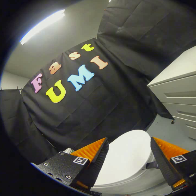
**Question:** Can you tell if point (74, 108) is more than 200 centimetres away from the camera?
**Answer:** no

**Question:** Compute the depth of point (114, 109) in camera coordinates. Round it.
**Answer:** approximately 114 centimetres

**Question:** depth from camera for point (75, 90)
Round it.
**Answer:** approximately 128 centimetres

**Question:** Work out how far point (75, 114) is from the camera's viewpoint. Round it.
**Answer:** approximately 118 centimetres

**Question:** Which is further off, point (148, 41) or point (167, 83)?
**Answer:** point (148, 41)

